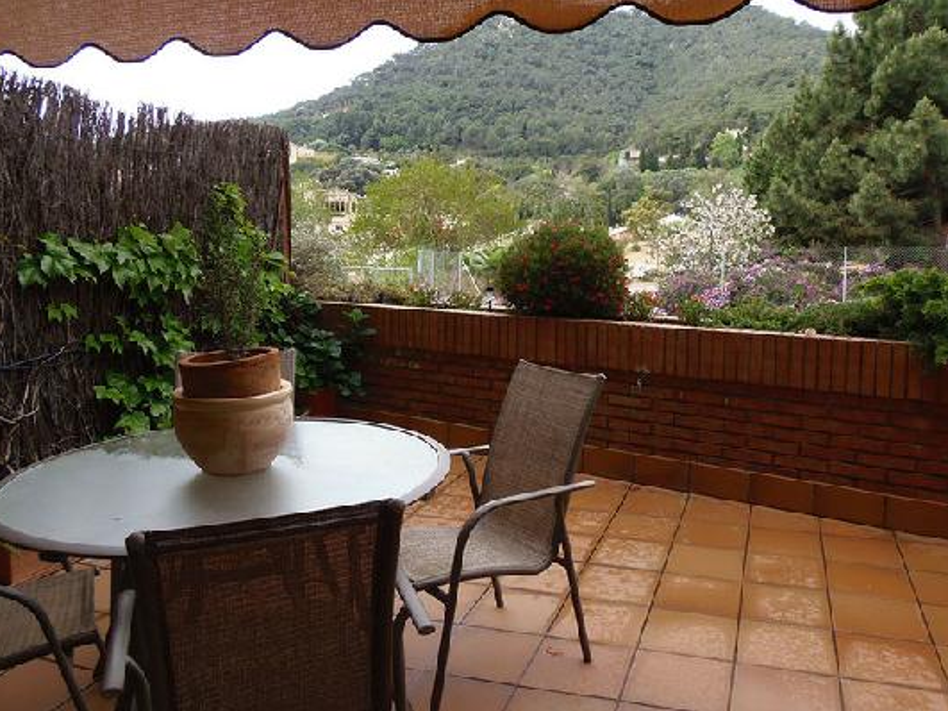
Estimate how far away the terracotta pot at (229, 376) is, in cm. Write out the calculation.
Endpoints: (179, 378), (281, 370)
True size ≈ 27.5 cm
Apparent size = √((281 - 179)² + (378 - 370)²) = 102 px
Focal length ≈ 860 px
Depth = focal length × true size / apparent size = 860 × 27.5 / 102 = 231.9 cm
